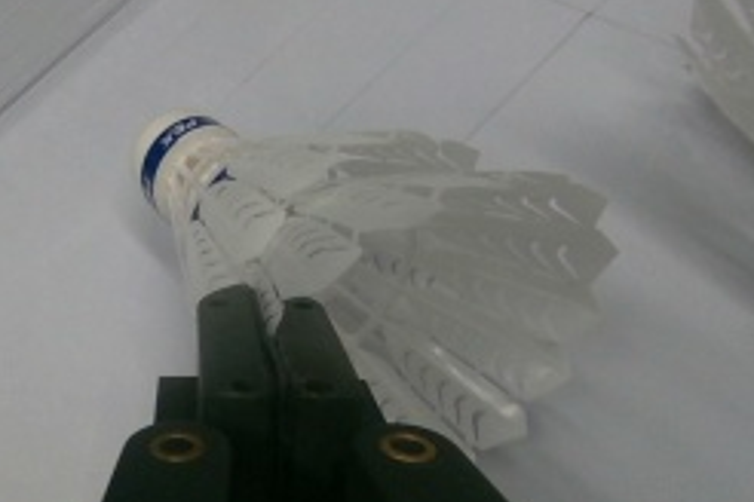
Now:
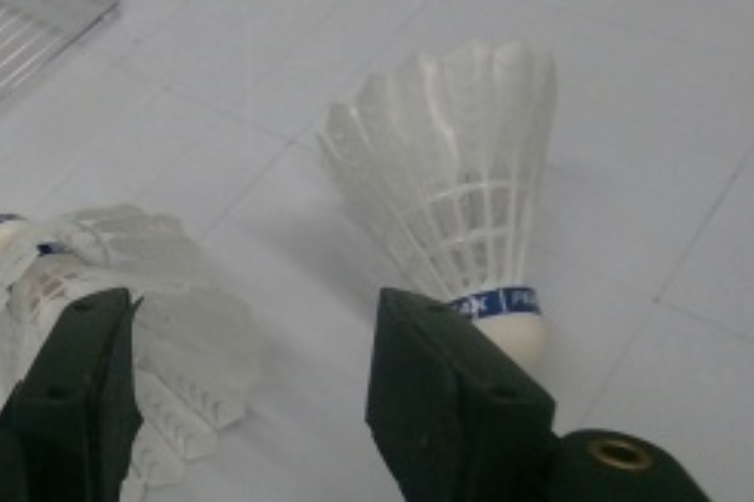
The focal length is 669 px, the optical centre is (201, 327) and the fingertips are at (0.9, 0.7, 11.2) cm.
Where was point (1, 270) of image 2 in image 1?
[194, 199]
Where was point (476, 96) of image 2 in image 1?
out of view
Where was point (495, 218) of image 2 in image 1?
out of view
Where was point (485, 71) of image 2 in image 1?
out of view
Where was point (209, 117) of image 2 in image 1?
out of view
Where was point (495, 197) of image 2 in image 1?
out of view
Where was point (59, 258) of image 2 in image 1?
[277, 189]
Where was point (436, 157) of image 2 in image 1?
out of view
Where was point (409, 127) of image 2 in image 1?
out of view
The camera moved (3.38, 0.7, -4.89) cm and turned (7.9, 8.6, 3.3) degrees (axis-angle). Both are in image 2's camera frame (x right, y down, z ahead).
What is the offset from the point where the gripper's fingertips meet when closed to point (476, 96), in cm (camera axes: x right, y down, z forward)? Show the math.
Match in image 1: out of view, so can't triangulate
Depth by eye: about 15.6 cm
Right of the camera = (x - centre x) * depth / focal length = (476 - 201) * 15.6 / 669 = 6.4 cm
Down from the camera = (y - centre y) * depth / focal length = (96 - 327) * 15.6 / 669 = -5.4 cm
Offset = (right, down, depth) - fingertips = (6.4, -5.4, 15.6) - (0.9, 0.7, 11.2) = (5.5, -6.1, 4.4) cm
Would the fingertips close on that exact spot? no
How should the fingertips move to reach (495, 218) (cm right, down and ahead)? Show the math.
Match in image 1: out of view, so can't triangulate
Depth by eye: about 15.7 cm
Right of the camera = (x - centre x) * depth / focal length = (495 - 201) * 15.7 / 669 = 6.9 cm
Down from the camera = (y - centre y) * depth / focal length = (218 - 327) * 15.7 / 669 = -2.6 cm
Offset = (right, down, depth) - fingertips = (6.9, -2.6, 15.7) - (0.9, 0.7, 11.2) = (6.0, -3.3, 4.5) cm
Would the fingertips close on that exact spot? no
